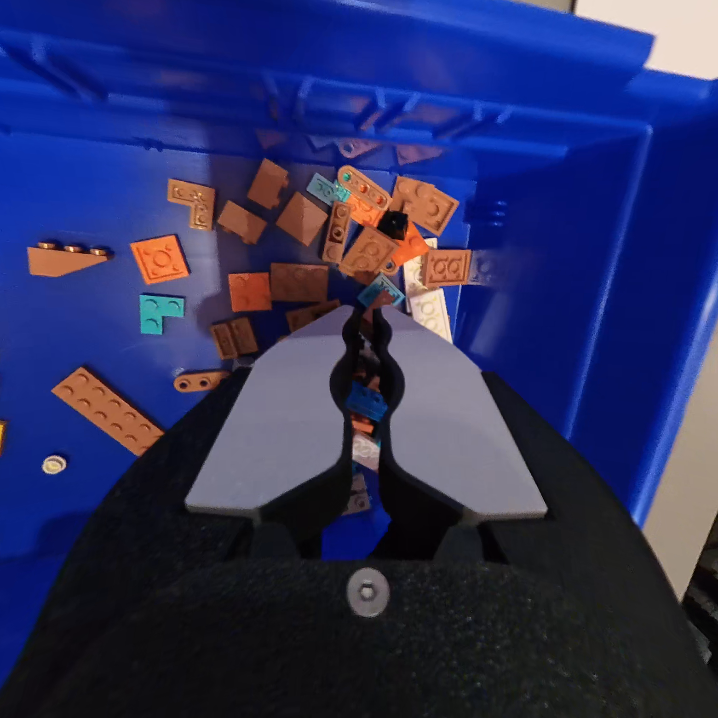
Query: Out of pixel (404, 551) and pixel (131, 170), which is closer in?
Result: Between pixel (131, 170) and pixel (404, 551), the nearer to the camera turns out to be pixel (131, 170).
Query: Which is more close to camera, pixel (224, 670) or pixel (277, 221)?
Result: Between pixel (224, 670) and pixel (277, 221), the one that comes first in depth is pixel (224, 670).
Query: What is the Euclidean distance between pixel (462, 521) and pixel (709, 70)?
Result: Pixel (709, 70) lies at a distance from pixel (462, 521) of about 24 cm.
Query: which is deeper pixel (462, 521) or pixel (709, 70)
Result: Of pixel (462, 521) and pixel (709, 70), the more remote from the camera is pixel (709, 70).
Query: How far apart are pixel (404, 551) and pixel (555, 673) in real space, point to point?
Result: As the crow flies, pixel (404, 551) to pixel (555, 673) is 15 cm.
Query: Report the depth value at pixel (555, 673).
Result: In camera coordinates, pixel (555, 673) has a depth of 5 cm.
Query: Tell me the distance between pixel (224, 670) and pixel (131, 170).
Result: The distance separating pixel (224, 670) and pixel (131, 170) is roughly 15 cm.
